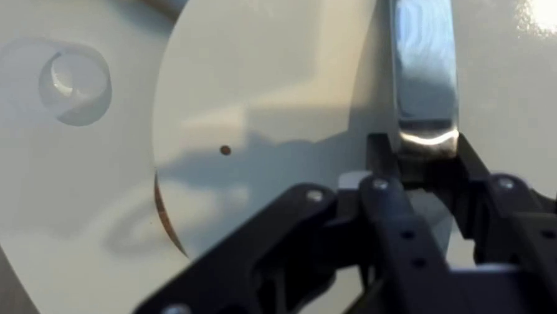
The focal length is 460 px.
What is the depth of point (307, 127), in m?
0.184
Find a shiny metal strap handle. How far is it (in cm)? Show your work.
Pixel: (420, 7)
Endpoints: (392, 48), (455, 45)
Size in pixels = √((455 - 392)² + (48 - 45)²) = 63 px
Real size ≈ 2.1 cm
Depth = focal length × real size / size in pixels = 460 × 2.1 / 63 = 15.3 cm
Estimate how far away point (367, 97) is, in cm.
18.1
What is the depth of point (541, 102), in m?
0.183
